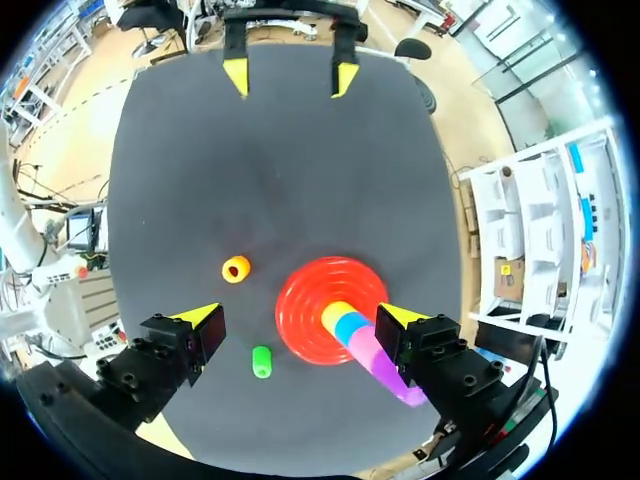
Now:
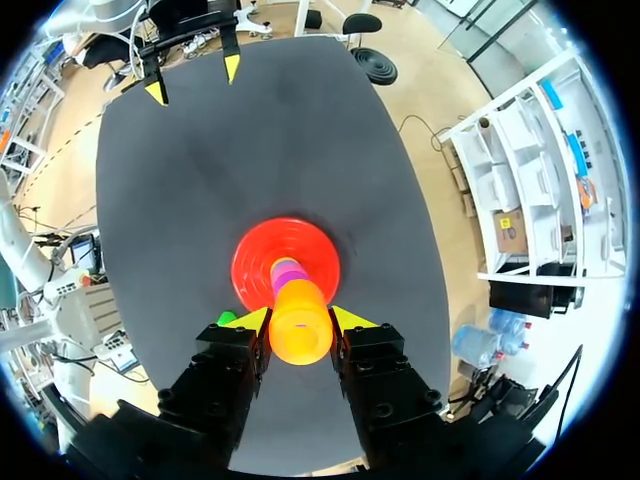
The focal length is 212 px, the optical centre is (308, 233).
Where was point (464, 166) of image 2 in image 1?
[477, 208]
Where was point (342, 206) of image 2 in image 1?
[397, 252]
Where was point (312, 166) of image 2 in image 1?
[377, 205]
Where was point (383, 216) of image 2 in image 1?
[428, 266]
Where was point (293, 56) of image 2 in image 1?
[366, 73]
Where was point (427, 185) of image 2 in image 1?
hidden
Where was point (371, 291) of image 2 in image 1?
hidden
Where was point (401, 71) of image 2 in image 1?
[438, 103]
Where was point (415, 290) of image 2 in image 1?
hidden
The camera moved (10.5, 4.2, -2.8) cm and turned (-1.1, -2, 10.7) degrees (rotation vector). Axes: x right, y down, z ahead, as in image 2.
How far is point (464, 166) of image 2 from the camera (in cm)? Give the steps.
In image 1: (477, 208)
Lens distortion: too large to triangulate
Depth ≈ 106.7 cm
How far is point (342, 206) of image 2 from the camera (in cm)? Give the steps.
In image 1: (397, 252)
Lens distortion: too large to triangulate
Depth ≈ 35.5 cm
